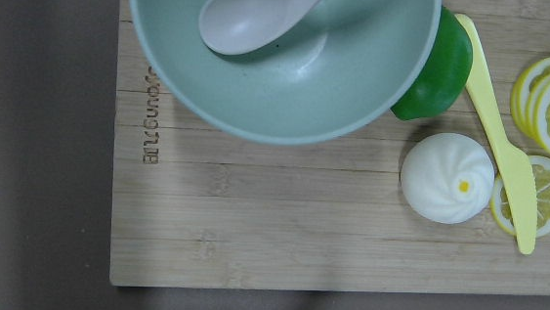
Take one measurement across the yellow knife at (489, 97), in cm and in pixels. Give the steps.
Real size ~ 16.5 cm
Edges: (462, 14), (535, 237)
Apparent size = sqrt((535 - 462)**2 + (237 - 14)**2) = 235 px
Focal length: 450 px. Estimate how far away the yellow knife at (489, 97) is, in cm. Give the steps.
Distance from the camera = focal length * real size / apparent size = 450 * 16.5 / 235 = 31.6 cm
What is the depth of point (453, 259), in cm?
31.8
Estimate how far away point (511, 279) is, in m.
0.323
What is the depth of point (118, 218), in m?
0.299
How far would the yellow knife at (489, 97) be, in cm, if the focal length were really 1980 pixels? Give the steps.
Distance from the camera = focal length * real size / apparent size = 1980 * 16.5 / 235 = 139.0 cm
